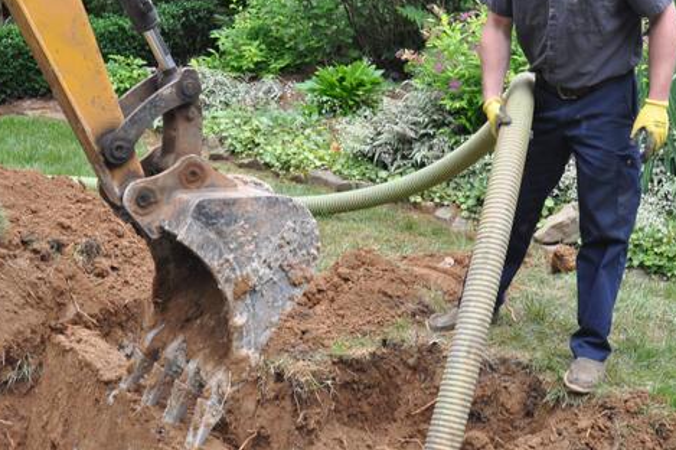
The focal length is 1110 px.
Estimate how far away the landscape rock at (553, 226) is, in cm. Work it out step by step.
Opposite edges: (533, 235), (580, 234)
True size: about 24.9 cm
Apparent size = sqrt((580 - 533)^2 + (235 - 234)^2) = 47 px
Distance = focal length * true size / apparent size = 1110 * 24.9 / 47 = 588.1 cm
